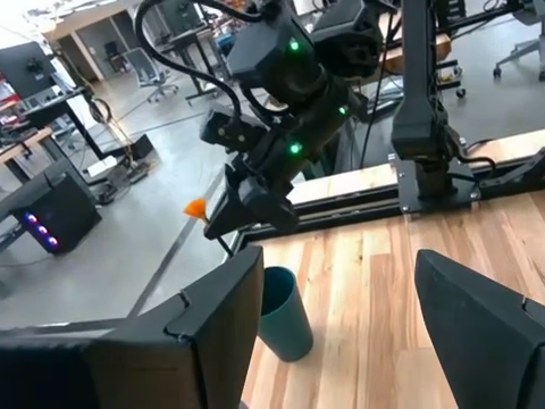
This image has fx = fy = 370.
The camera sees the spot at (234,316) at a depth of 0.079 m.
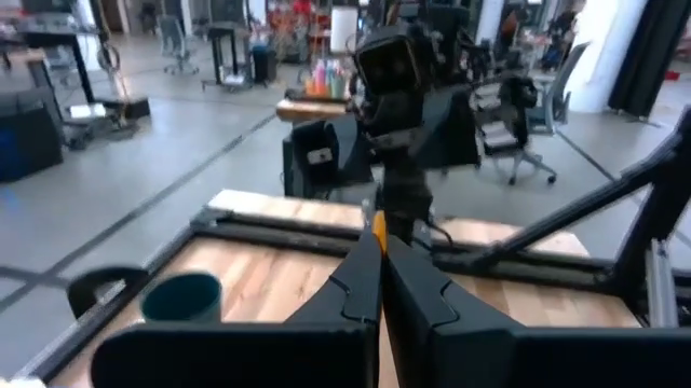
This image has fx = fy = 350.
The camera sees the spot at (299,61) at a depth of 5.086 m.
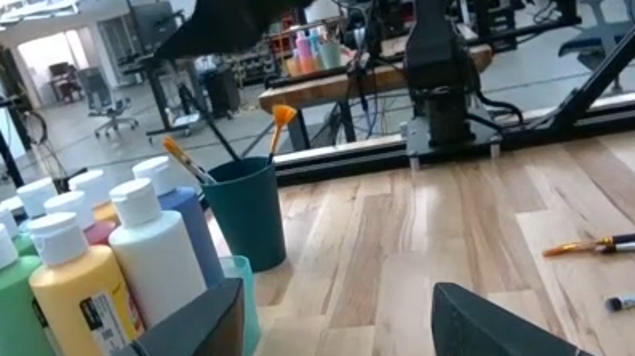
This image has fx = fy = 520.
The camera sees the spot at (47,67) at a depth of 4.187 m.
